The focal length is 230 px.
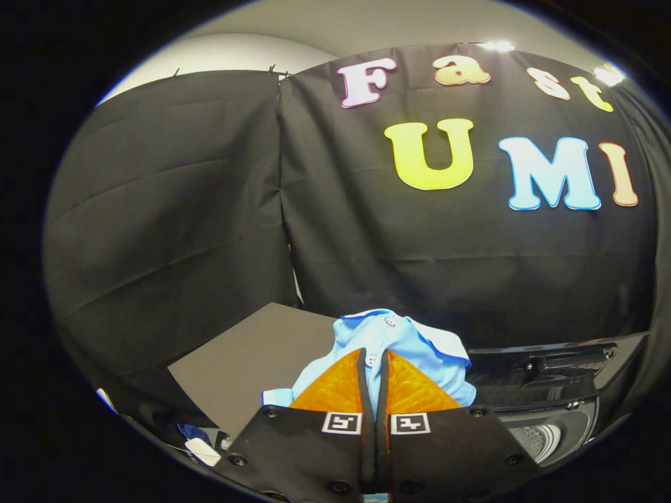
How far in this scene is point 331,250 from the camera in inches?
39.45

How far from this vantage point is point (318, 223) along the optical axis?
3.228 ft

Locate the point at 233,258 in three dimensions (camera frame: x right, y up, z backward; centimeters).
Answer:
(-40.6, -2.8, -83.9)

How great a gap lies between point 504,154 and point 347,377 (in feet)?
2.860

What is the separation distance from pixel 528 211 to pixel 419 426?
83.7cm

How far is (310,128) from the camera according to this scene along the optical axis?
0.899 meters

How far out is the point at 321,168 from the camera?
92.0 cm

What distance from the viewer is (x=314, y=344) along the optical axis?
33.9 cm

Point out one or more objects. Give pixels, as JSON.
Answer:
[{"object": "light blue shirt", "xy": [414, 346]}, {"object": "dark washer", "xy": [555, 391]}]

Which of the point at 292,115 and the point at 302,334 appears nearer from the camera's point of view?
the point at 302,334

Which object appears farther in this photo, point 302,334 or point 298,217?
point 298,217

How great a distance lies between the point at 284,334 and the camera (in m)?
0.379

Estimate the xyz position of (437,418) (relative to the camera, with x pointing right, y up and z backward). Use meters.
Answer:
(0.031, -0.065, -0.051)

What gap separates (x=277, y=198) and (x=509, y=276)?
101.3 centimetres

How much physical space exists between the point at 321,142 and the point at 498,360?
1033 mm

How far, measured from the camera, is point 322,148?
905mm

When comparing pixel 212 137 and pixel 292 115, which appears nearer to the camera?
pixel 212 137

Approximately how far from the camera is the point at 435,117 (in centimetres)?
67.3
